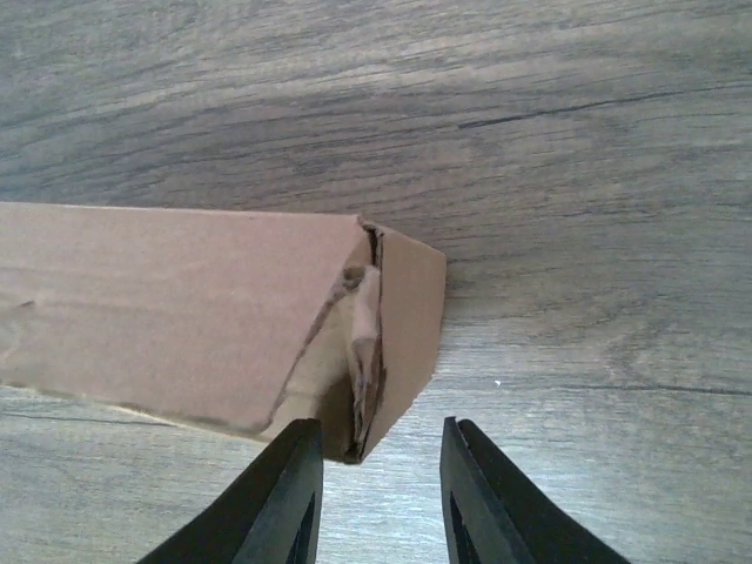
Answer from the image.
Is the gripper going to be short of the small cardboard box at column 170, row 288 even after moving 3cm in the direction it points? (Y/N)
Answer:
Y
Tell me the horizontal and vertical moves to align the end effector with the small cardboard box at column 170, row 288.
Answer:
You'd go 5.8cm left and 1.6cm up.
